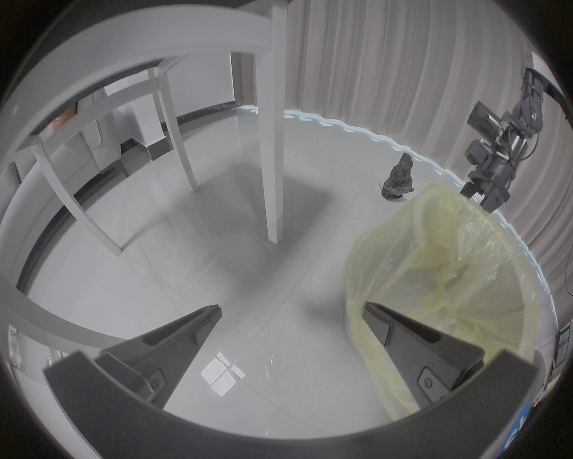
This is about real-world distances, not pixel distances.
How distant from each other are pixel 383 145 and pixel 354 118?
1.119ft

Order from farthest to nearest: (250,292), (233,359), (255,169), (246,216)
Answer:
(255,169)
(246,216)
(250,292)
(233,359)

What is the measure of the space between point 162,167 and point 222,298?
778mm

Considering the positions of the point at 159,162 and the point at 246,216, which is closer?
the point at 246,216

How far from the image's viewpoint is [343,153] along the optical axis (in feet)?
2.426

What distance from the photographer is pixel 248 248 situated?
36.6 centimetres

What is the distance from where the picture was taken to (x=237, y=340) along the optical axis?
9.45 inches

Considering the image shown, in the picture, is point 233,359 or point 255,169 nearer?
point 233,359

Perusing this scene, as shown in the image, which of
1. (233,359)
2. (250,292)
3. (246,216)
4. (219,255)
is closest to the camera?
(233,359)

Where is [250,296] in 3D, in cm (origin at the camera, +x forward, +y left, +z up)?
(29.6, 7.4, -13.4)

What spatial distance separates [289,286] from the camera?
0.312 meters

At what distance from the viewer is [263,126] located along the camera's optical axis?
0.568 feet

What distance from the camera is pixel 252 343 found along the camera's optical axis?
0.786 feet

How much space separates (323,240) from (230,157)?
1.890 feet

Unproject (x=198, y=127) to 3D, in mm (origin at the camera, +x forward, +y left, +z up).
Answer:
(1058, 763, 880)

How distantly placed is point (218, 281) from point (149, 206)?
43.7 cm

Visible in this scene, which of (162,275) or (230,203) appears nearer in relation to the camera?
(162,275)

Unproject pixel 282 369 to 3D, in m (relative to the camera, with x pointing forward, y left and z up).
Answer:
(0.213, 0.008, -0.242)

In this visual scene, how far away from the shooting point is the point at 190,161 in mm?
652

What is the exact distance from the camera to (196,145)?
30.72 inches

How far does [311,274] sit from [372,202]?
35.3 cm

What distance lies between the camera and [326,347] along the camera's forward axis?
0.781 ft

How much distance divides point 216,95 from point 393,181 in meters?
1.988
